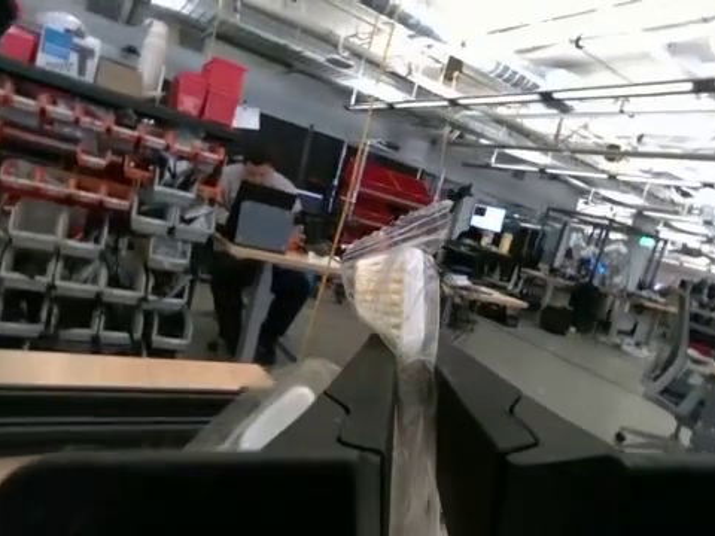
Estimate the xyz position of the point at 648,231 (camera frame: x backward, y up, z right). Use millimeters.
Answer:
(-5314, 407, 3256)

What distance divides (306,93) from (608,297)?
160.04 inches

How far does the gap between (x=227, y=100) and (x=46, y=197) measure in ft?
2.44

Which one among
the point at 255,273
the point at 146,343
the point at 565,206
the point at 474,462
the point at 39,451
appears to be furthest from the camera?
the point at 565,206

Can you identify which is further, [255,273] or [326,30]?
[326,30]

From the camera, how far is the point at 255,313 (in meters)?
2.27

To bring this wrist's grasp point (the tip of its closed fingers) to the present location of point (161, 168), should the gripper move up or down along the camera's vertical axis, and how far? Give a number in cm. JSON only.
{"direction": "up", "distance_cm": 38.9}

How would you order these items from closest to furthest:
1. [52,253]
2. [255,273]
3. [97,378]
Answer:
[97,378]
[52,253]
[255,273]

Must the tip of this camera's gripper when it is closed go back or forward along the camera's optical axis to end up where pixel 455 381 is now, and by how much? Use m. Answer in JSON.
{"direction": "back", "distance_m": 0.030}

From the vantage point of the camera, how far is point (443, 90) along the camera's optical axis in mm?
4772

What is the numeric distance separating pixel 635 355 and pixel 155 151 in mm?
5689

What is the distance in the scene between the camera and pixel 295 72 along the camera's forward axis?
4.73 metres

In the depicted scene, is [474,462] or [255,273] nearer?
[474,462]

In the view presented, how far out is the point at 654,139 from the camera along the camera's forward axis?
4.96m

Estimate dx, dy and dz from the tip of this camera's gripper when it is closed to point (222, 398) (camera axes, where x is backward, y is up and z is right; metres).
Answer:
(-0.346, -0.105, -0.139)

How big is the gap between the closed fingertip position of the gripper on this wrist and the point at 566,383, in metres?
4.52

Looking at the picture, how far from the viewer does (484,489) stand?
0.06 meters

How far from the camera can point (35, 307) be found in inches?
67.77

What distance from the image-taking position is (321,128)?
490.0 centimetres

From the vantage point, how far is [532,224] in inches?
217.04

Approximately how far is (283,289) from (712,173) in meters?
4.71

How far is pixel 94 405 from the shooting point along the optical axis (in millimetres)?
392

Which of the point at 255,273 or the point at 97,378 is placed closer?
the point at 97,378

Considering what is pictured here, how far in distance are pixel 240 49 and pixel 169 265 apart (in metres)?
3.46

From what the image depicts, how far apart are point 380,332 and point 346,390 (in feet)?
0.09

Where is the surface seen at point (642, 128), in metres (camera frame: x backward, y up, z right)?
(-4.940, 1.448, 2.966)

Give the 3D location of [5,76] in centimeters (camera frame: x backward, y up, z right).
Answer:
(-156.7, 63.1, -116.1)
